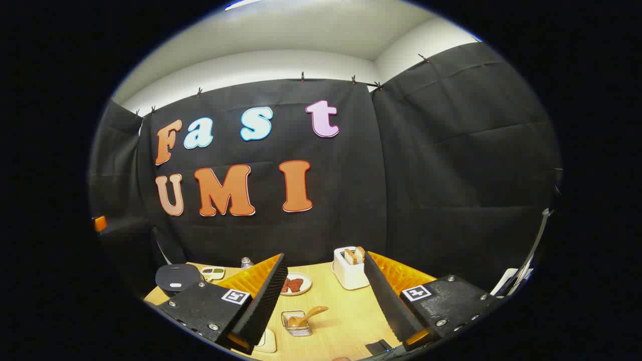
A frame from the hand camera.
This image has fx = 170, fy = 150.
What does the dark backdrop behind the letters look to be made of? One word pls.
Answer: Fabric
distance camera the surface at (268,112)
Measure in centimetres. A rough figure will do. Number only.
Answer: 81
From where this photo was taken, how far away is the surface at (318,74) (centimetres)? A rough figure will do. Number only.
Answer: 101
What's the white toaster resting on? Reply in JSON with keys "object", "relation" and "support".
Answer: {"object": "white toaster", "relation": "on", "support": "table"}
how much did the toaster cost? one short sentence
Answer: I can't tell the toaster's price from a photo.
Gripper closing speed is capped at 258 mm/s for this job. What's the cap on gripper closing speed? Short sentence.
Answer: The gripper closing speed is capped at 258 mm/s.
